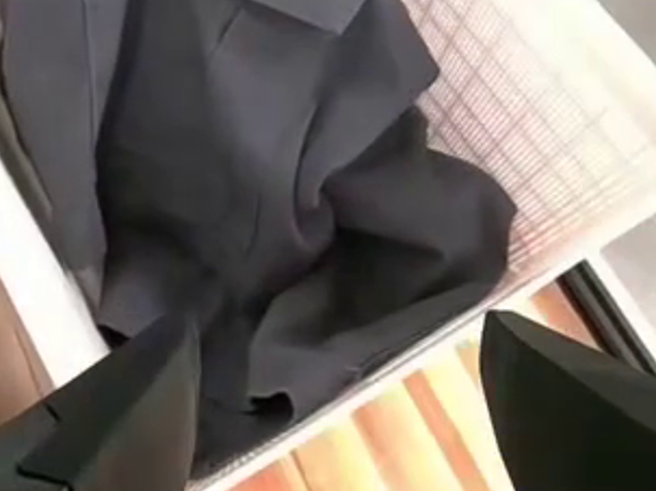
In camera coordinates, the point at (598, 189) has a depth of thirty-eight centimetres.
When the point at (180, 33) and the point at (1, 306) are compared by camera distance, the farther is the point at (1, 306).
The distance from the camera to the point at (42, 150) comes out to thirty-seven centimetres.
The estimated depth of the point at (111, 180) from the camera is thirty-nine centimetres.
